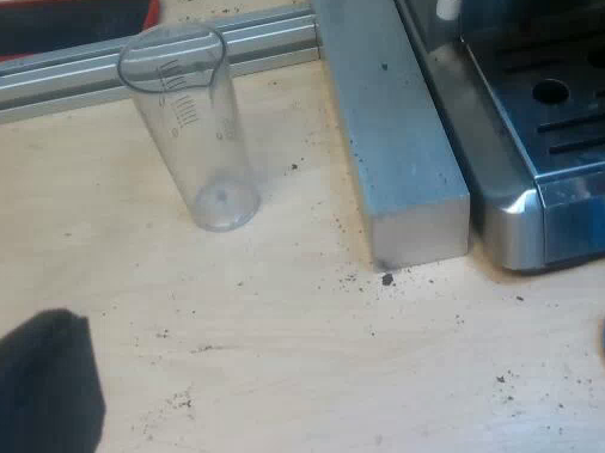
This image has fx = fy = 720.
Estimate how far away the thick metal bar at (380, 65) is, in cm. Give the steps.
True size ≈ 5.1 cm
Edges: (330, 77), (415, 57)
Apparent size = √((415 − 330)² + (77 − 57)²) = 87 px
Distance = focal length × true size ÷ apparent size = 720 × 5.1 ÷ 87 = 42.2 cm
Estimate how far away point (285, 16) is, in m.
0.490
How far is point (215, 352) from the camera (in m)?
0.363
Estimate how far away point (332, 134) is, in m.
0.456
